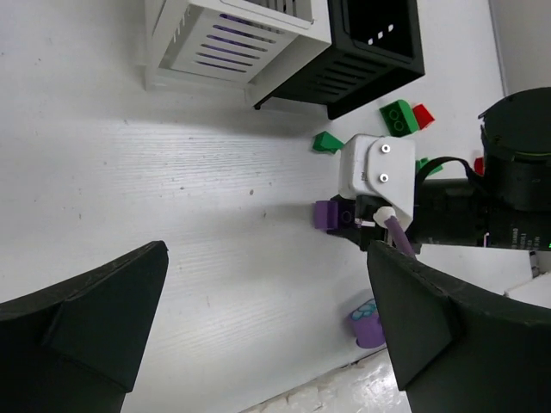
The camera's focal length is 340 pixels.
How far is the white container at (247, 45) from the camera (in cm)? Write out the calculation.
Real span ≈ 14.0 cm
Edges: (148, 52), (319, 52)
Span in pixels = 319 − 148 = 171 px
Depth = focal length × real span ÷ span in pixels = 340 × 14.0 ÷ 171 = 27.8 cm
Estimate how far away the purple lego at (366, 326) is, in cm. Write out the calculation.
Real span ≈ 4.6 cm
Edges: (361, 306), (373, 348)
Span in pixels = √((373 − 361)² + (348 − 306)²) = 44 px
Depth = focal length × real span ÷ span in pixels = 340 × 4.6 ÷ 44 = 35.5 cm
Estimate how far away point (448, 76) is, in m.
0.55
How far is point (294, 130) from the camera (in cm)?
38.0
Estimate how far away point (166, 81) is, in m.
0.31
